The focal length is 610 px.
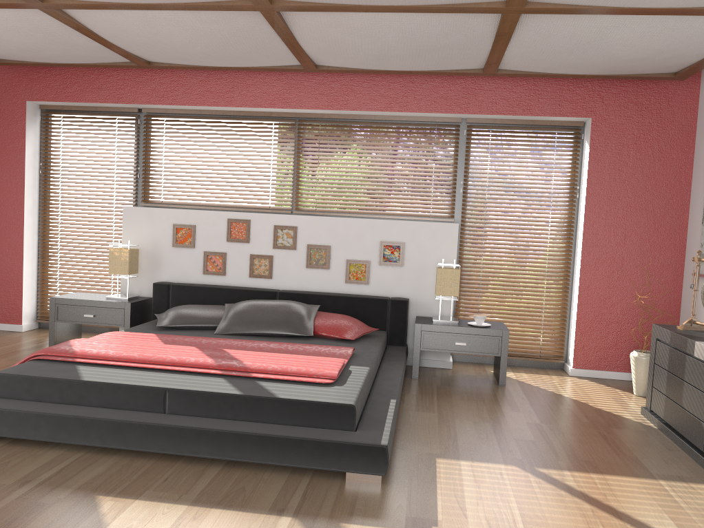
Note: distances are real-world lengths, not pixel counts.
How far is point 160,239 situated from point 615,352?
394 centimetres

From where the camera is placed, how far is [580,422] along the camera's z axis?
3.77 m

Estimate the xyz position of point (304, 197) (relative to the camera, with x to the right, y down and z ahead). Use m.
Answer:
(-0.42, -0.59, 5.41)

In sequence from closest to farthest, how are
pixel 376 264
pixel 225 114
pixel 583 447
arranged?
1. pixel 583 447
2. pixel 376 264
3. pixel 225 114

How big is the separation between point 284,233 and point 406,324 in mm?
1275

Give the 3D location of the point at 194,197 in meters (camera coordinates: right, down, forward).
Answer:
(-1.44, -0.61, 5.60)

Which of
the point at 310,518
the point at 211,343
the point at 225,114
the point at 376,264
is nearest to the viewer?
the point at 310,518

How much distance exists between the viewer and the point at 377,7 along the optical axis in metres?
3.42

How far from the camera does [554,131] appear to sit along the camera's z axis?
204 inches

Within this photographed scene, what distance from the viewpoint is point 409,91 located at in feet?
16.6

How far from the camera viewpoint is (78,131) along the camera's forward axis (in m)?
5.66

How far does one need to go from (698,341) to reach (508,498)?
1511mm

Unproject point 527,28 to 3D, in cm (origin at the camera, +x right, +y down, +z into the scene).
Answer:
(105, -141, 366)

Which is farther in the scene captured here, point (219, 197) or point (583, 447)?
point (219, 197)

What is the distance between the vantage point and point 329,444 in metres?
2.70

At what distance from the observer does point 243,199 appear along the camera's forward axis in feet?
18.2

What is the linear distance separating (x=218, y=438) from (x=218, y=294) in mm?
2433

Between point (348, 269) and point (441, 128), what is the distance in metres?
1.47

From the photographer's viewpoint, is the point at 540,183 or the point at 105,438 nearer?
the point at 105,438

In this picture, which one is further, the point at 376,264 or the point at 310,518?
the point at 376,264

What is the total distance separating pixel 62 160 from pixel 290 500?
443cm

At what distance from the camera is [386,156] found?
5301mm

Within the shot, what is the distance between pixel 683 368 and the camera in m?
3.46
